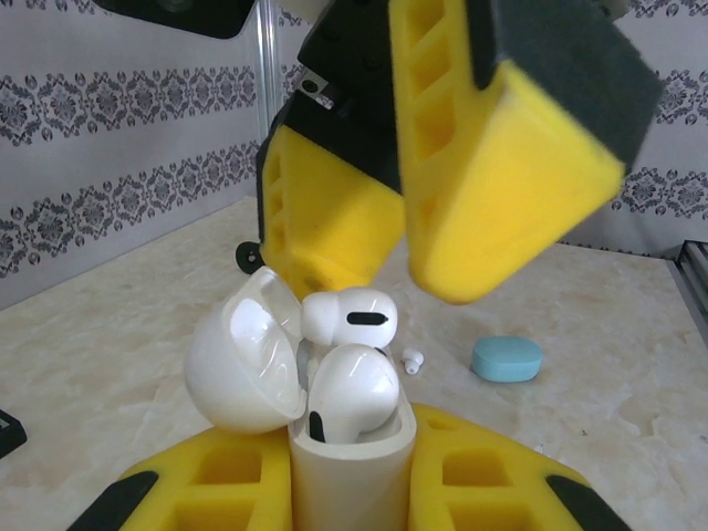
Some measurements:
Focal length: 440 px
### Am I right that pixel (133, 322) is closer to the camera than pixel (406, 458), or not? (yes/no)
No.

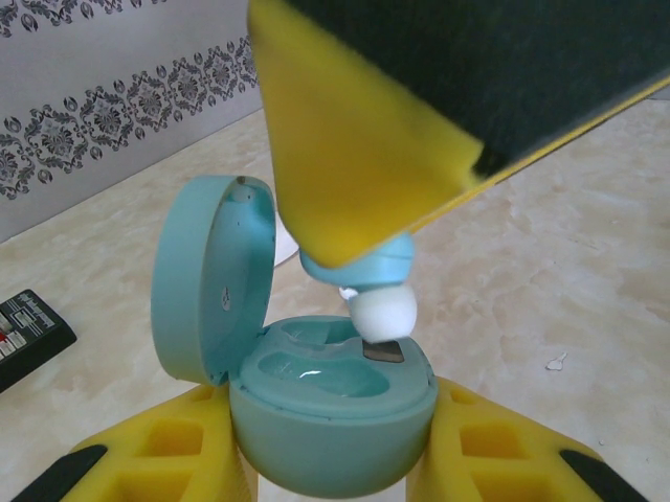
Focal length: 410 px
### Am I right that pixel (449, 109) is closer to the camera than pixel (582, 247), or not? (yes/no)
Yes.

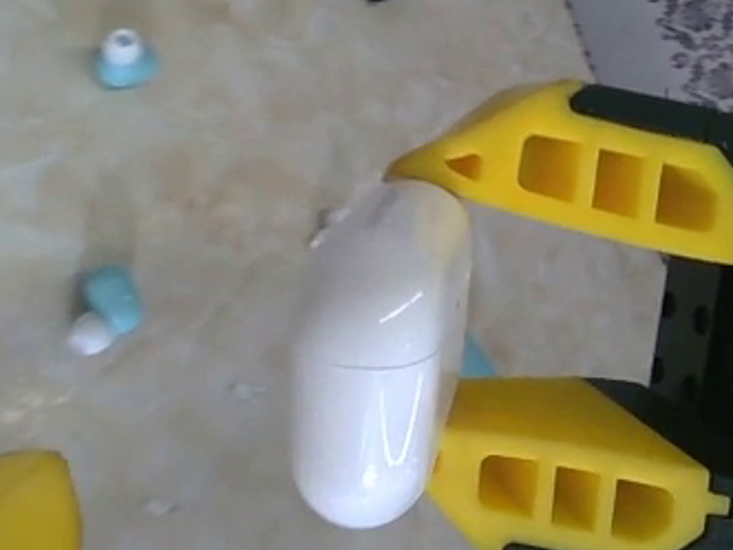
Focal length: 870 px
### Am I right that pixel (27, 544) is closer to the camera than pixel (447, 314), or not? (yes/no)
Yes.

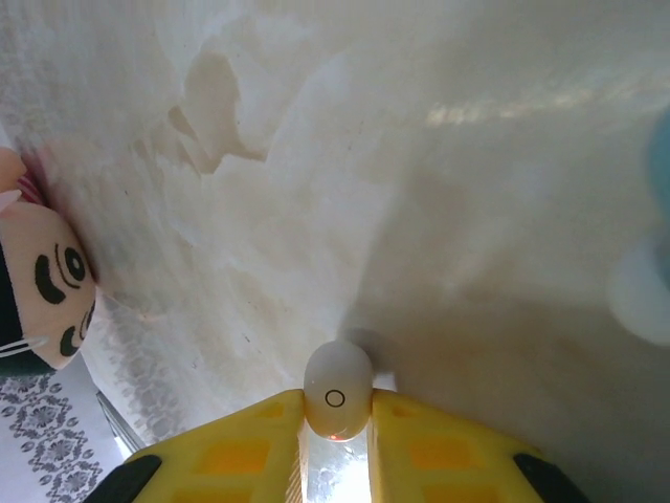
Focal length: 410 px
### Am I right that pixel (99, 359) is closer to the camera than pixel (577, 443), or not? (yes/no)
No.

